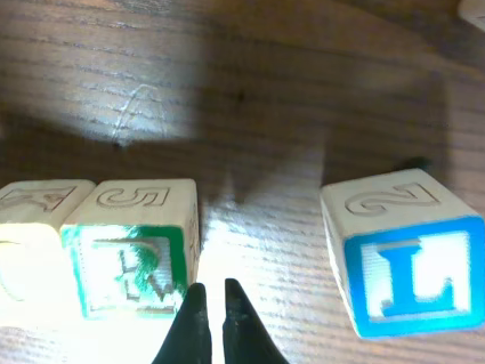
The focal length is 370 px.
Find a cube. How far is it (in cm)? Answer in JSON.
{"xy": [406, 234], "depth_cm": 8.1}
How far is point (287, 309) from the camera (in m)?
0.127
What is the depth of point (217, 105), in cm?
10.5
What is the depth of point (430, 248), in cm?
8.2
